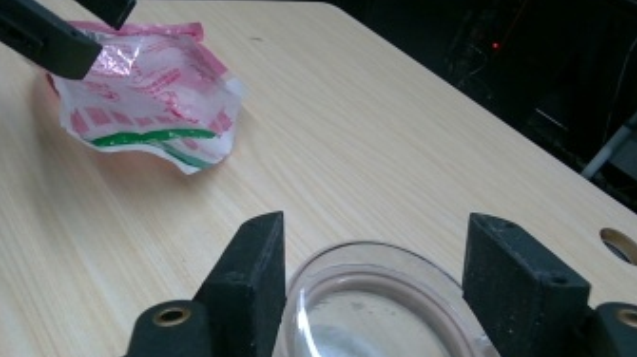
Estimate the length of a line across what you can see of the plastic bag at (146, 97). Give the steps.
Actual size ≈ 13.3 cm
Edges: (59, 97), (240, 97)
Size in pixels = 240 - 59 = 181 px
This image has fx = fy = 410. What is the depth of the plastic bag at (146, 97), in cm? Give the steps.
Distance from the camera = focal length * actual size / size in pixels = 410 * 13.3 / 181 = 30.1 cm
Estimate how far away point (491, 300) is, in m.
0.089
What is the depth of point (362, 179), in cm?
35.5
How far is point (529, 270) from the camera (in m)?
0.075
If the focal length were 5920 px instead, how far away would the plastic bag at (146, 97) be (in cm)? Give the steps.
Distance from the camera = focal length * actual size / size in pixels = 5920 * 13.3 / 181 = 435.0 cm
